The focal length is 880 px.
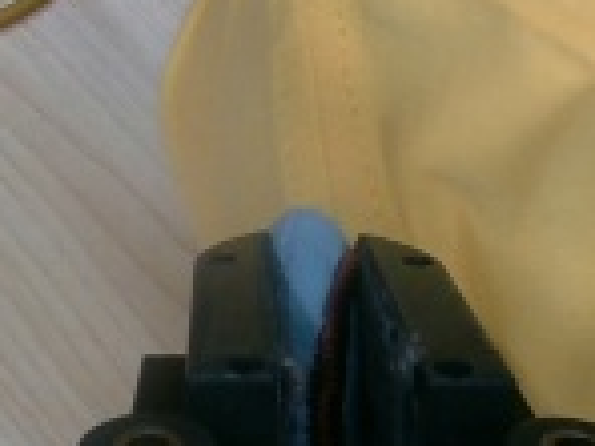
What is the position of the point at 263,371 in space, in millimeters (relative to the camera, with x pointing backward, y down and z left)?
(-79, 14, 3)

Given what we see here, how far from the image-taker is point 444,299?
93 mm

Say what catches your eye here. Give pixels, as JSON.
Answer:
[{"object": "yellow cap", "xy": [540, 94]}]

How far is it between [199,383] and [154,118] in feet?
0.743

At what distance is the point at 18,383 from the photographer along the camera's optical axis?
10.43 inches

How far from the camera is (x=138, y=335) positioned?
10.90 inches

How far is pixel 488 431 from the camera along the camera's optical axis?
78mm

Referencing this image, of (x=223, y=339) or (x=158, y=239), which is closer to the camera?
(x=223, y=339)

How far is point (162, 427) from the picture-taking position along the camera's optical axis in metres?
0.073

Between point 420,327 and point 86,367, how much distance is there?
20.5 centimetres

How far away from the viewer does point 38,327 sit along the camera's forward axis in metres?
0.271

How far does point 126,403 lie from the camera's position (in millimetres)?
271

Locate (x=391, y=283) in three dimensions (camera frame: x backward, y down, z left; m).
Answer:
(-0.095, 0.007, -0.010)

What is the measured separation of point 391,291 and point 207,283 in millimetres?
21

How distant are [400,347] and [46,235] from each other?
21.5 cm

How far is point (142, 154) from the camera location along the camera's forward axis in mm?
291
